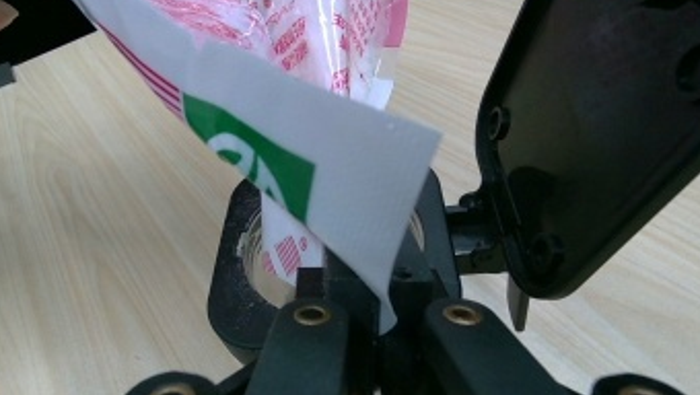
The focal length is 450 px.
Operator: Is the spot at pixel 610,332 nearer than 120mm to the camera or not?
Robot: no
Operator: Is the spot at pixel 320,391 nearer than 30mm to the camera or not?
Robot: no
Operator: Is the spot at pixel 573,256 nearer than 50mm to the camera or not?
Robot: no
